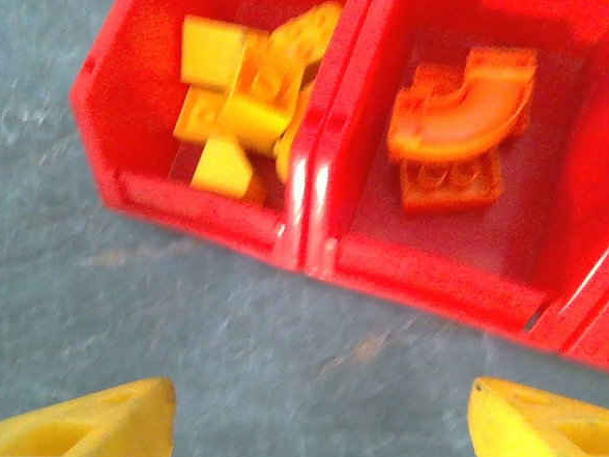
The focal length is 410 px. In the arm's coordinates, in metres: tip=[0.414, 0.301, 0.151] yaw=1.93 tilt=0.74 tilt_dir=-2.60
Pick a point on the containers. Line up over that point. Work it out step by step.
Containers: at (316, 197)
Going straight down, the gripper lands at: (362, 374)
Offset right in the picture ≈ -0.012 m
Offset up in the picture ≈ 0.074 m
Picture right, in the arm's axes = (cos(yaw), sin(yaw)) = (cos(1.93), sin(1.93)) = (-0.352, 0.936)
Picture up, in the arm's axes = (-sin(yaw), cos(yaw)) = (-0.936, -0.352)
Move = offset right × picture right + offset up × picture up = -0.012 × (-0.352, 0.936) + 0.074 × (-0.936, -0.352) = (-0.065, -0.037) m
Goal = tip + move = (0.414, 0.301) + (-0.065, -0.037) = (0.349, 0.264) m
Length of the move = √((-0.065)² + (-0.037)²) = 0.075 m
Lined up already (within 0.02 m)? 0.075 ≥ 0.02, so no
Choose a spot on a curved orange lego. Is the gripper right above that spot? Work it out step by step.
Curved orange lego: at (464, 105)
Going straight down, the gripper lands at: (362, 374)
Offset right in the picture ≈ 0.058 m
Offset up in the picture ≈ 0.129 m
Picture right, in the arm's axes = (cos(yaw), sin(yaw)) = (cos(1.93), sin(1.93)) = (-0.352, 0.936)
Picture up, in the arm's axes = (-sin(yaw), cos(yaw)) = (-0.936, -0.352)
Move = offset right × picture right + offset up × picture up = 0.058 × (-0.352, 0.936) + 0.129 × (-0.936, -0.352) = (-0.141, 0.009) m
Goal = tip + move = (0.414, 0.301) + (-0.141, 0.009) = (0.273, 0.310) m
Length of the move = √((-0.141)² + 0.009²) = 0.141 m
Lined up (within 0.02 m)? 0.141 ≥ 0.02, so no
